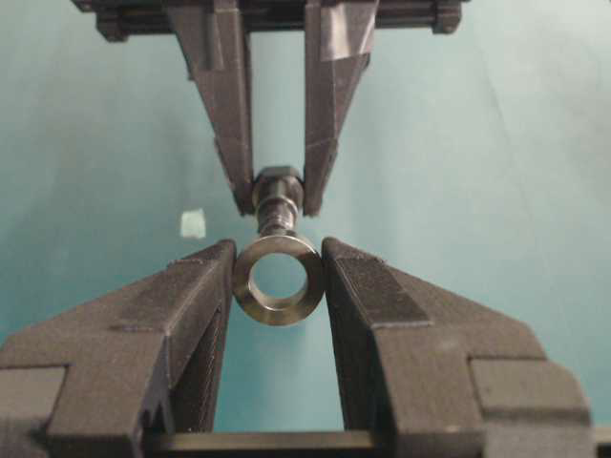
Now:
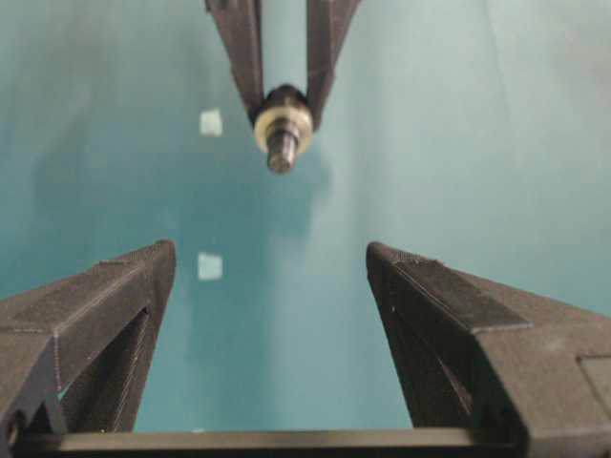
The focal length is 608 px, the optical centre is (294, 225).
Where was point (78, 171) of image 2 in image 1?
[34, 265]
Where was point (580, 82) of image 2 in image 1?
[597, 171]
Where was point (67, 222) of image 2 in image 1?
[14, 327]
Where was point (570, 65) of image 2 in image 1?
[584, 153]
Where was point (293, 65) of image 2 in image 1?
[285, 150]
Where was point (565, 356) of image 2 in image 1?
on the gripper
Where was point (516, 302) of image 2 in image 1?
on the gripper
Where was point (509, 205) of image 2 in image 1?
[534, 306]
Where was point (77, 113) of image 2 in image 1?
[39, 199]
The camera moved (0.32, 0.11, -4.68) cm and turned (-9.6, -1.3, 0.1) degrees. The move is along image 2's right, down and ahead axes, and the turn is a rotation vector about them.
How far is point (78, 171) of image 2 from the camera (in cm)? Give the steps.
Same point in image 1: (34, 265)
Lens distortion: small
With the camera's turn undone = (34, 265) rotated by (9.6, 1.3, -0.1) degrees = (49, 163)
Disparity in x = 49 - 78 = -29 px
Pixels from centre = 49 - 294 = -245 px
Depth = (focal length * move right - pixels from centre * move ahead) / disparity = (608 * 0.32 - (-245) * (-4.68)) / (-29) = (194.56 - 1146.6) / (-29) = -952.04 / (-29) = 32.8 cm
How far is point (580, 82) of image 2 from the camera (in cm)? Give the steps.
Same point in image 1: (597, 171)
Lens distortion: small
With the camera's turn undone = (597, 171) rotated by (9.6, 1.3, -0.1) degrees = (624, 64)
Disparity in x = 624 - 580 = 44 px
Pixels from centre = 624 - 294 = 330 px
Depth = (focal length * move right - pixels from centre * move ahead) / disparity = (608 * 0.32 - 330 * (-4.68)) / 44 = (194.56 - (-1544.4)) / 44 = 1738.96 / 44 = 39.5 cm
